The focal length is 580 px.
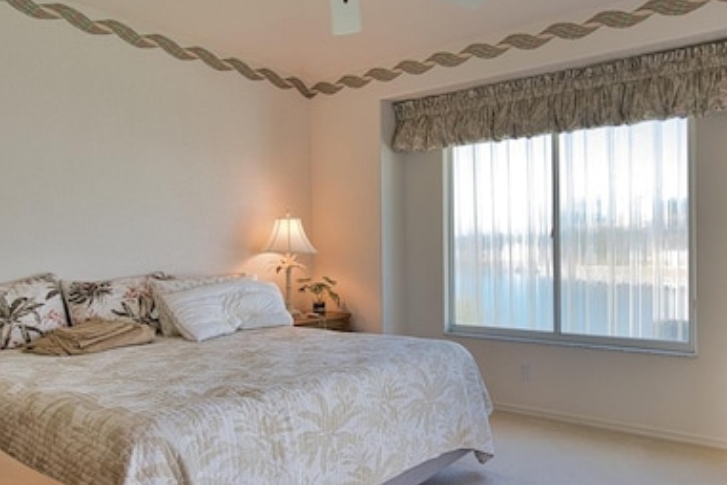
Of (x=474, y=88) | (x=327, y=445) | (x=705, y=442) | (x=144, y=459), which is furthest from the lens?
(x=474, y=88)

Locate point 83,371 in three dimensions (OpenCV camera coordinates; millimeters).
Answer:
(-1135, 528, 2453)

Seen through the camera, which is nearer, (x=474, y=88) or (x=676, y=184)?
(x=676, y=184)

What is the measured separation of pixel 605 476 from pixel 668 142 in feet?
6.50

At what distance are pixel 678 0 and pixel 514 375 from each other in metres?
2.58

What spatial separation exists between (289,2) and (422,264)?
2.14 meters

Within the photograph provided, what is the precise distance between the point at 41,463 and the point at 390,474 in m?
1.23

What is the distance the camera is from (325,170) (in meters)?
4.89

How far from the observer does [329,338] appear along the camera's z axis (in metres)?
3.07

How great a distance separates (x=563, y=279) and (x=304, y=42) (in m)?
2.46

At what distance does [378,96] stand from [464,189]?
992 millimetres

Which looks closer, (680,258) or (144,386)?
(144,386)

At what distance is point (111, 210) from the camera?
3.76 meters

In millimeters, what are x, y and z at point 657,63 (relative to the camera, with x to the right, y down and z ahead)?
(1747, -1057, 3317)

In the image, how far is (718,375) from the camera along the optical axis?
3.19 metres

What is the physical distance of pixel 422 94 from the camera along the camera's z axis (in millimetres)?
4391

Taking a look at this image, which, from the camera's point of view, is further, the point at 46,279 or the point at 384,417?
the point at 46,279

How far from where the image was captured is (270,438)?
1.93 m

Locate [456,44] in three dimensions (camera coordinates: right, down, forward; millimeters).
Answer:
(673, -1396, 4082)

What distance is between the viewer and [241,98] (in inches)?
176

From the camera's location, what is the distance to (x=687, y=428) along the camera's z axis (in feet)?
10.8

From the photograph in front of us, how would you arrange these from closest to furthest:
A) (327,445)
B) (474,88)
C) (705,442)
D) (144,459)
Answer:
(144,459), (327,445), (705,442), (474,88)

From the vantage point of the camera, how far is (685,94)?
10.5ft
